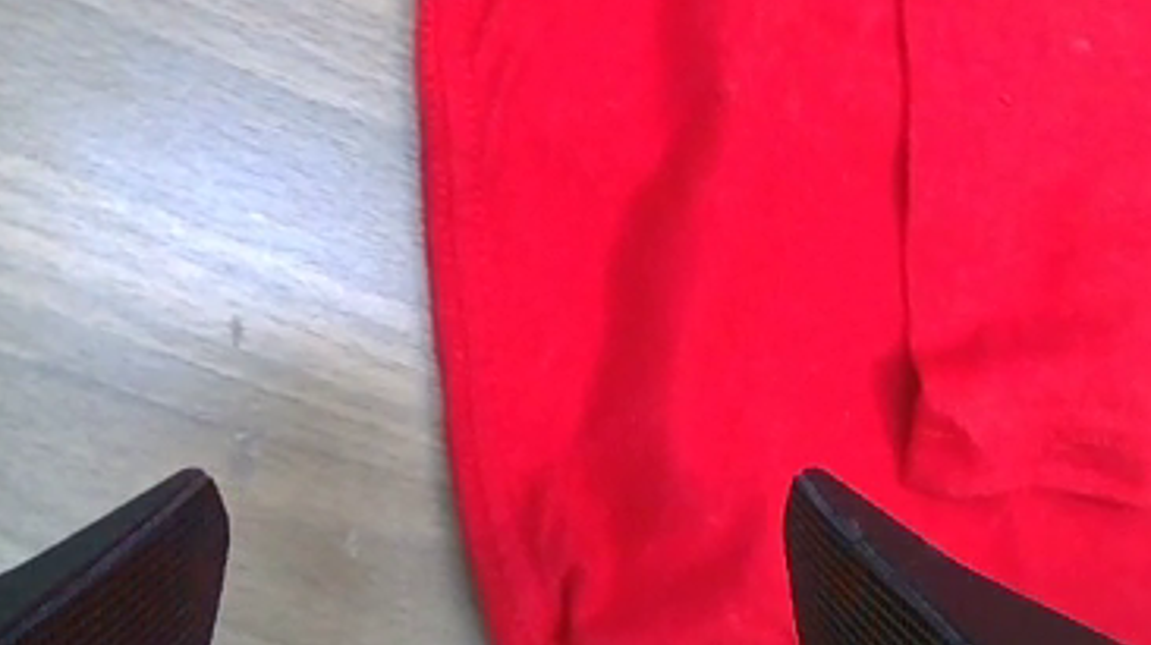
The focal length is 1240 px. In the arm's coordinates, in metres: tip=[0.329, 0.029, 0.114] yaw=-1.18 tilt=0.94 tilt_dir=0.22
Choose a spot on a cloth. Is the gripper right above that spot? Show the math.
Cloth: at (712, 108)
Going straight down, the gripper lands at: (409, 461)
Error right in the picture ≈ 0.062 m
Error up in the picture ≈ 0.071 m
Picture right, in the arm's axes = (cos(yaw), sin(yaw)) = (cos(-1.18), sin(-1.18)) = (0.381, -0.925)
Picture up, in the arm's axes = (-sin(yaw), cos(yaw)) = (0.925, 0.381)
Move = error right * picture right + error up * picture up = 0.062 * (0.381, -0.925) + 0.071 * (0.925, 0.381) = (0.089, -0.030) m
Target = tip + move = (0.329, 0.029) + (0.089, -0.030) = (0.418, -0.001) m
Length of the move = sqrt(0.089^2 + (-0.030)^2) = 0.094 m
Lined up (within 0.02 m)? 0.094 >= 0.02, so no
